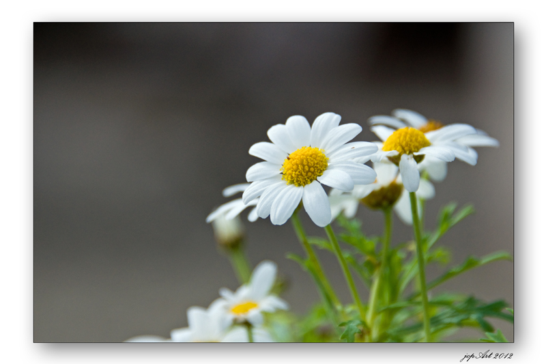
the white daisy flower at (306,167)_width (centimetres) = 4
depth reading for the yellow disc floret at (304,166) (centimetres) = 18
